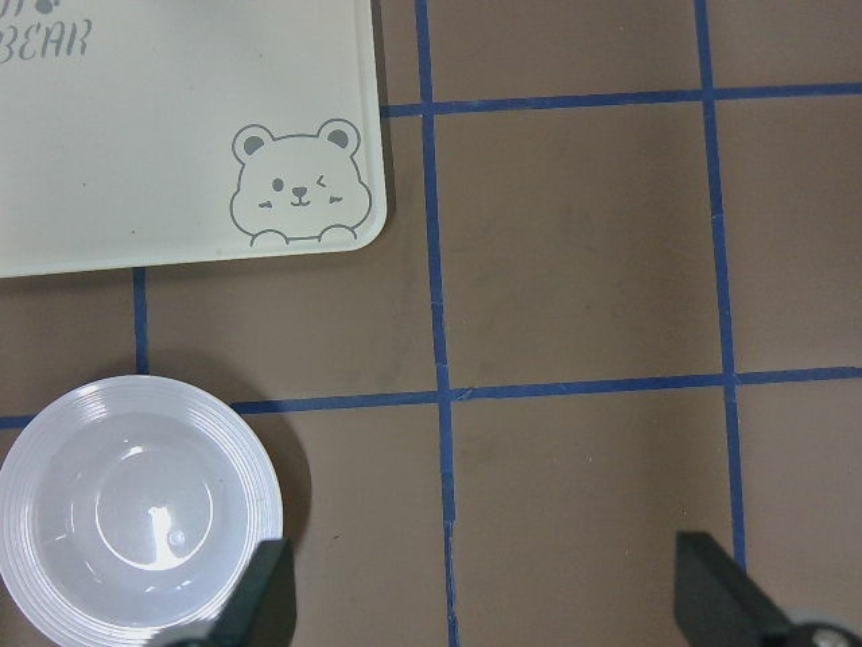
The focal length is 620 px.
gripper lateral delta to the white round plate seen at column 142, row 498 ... Left 25.1 cm.
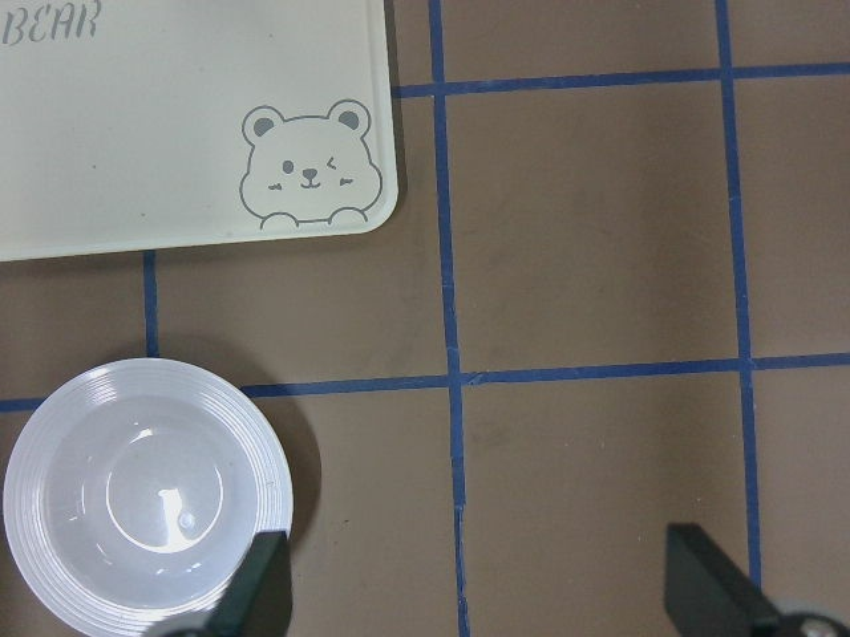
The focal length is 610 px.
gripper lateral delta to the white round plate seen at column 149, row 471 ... Left 24.0 cm.
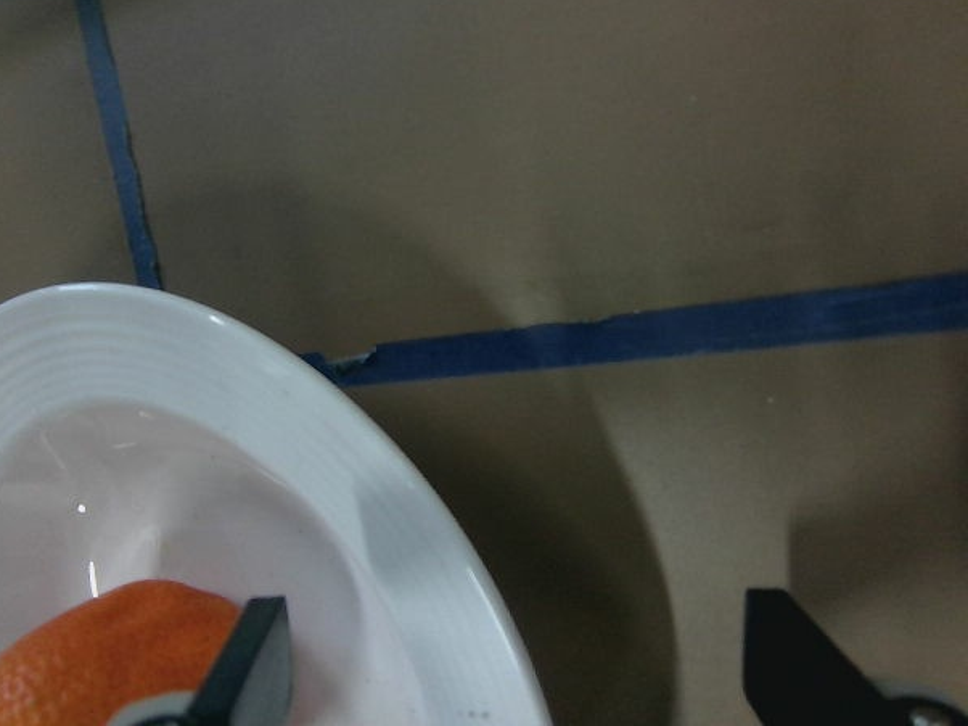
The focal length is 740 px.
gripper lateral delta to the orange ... Left 8.8 cm.
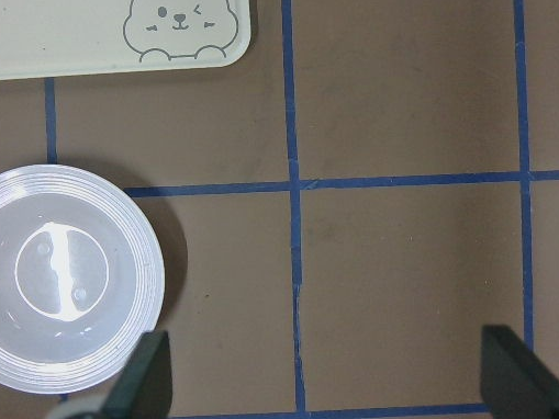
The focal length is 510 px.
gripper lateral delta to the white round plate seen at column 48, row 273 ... Left 25.4 cm.
